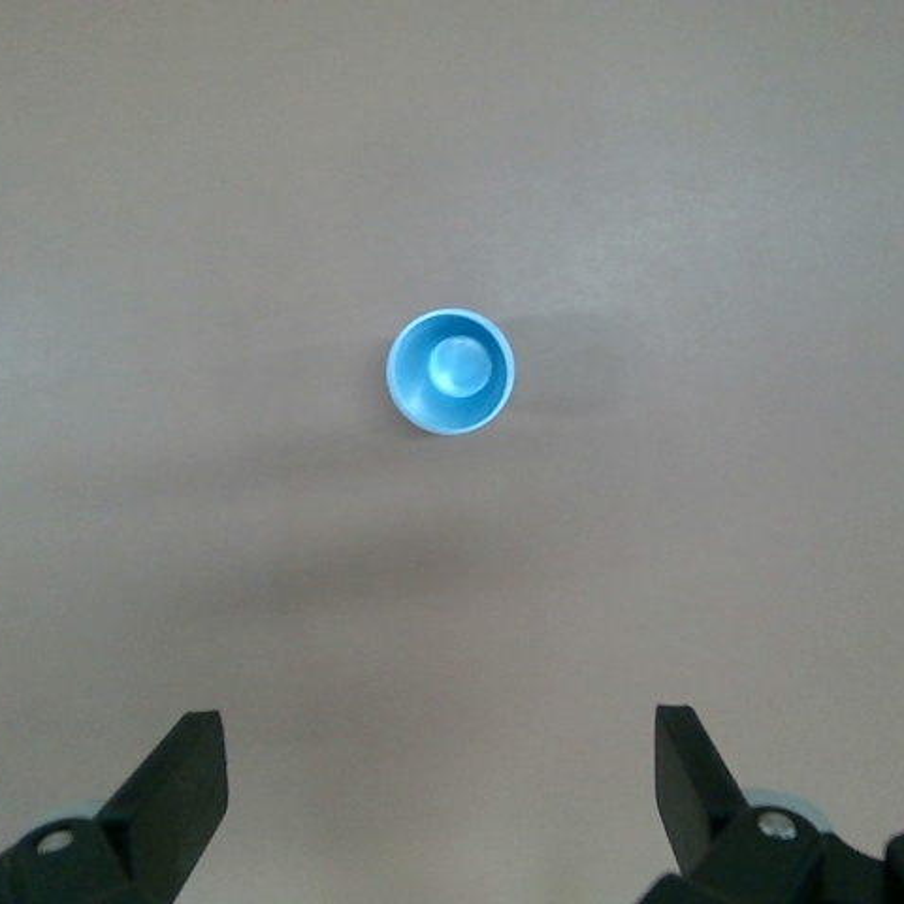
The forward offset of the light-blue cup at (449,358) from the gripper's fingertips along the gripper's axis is 40.2 cm.
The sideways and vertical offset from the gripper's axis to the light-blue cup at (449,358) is 1.5 cm left and 8.7 cm up.
